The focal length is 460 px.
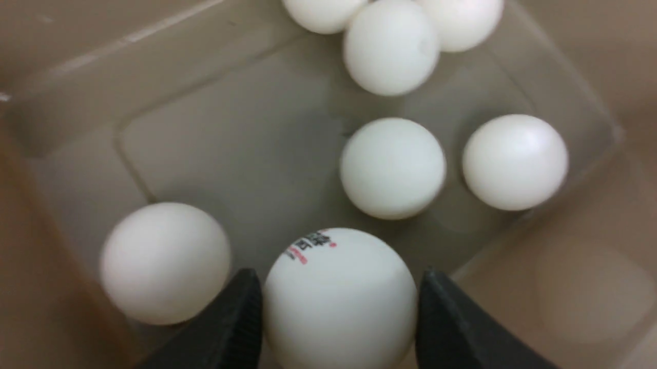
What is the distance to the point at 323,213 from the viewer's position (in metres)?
0.19

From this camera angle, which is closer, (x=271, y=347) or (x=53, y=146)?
(x=271, y=347)

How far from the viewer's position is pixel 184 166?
7.09 inches

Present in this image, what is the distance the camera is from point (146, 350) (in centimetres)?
16.1

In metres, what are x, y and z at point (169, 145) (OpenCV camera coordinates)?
(-0.062, -0.017, 0.181)

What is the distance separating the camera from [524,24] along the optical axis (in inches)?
9.72

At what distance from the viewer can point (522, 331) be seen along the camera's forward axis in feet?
0.51

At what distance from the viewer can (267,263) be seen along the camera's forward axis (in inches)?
6.91

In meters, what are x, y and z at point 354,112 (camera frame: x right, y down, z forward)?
(0.011, -0.034, 0.205)

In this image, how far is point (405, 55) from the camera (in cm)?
18.3

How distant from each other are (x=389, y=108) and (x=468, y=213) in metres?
0.06

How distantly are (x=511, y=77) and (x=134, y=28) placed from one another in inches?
6.97

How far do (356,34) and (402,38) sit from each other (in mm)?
18

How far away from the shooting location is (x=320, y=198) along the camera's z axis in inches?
7.41

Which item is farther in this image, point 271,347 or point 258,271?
point 258,271

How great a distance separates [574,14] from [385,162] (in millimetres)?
148
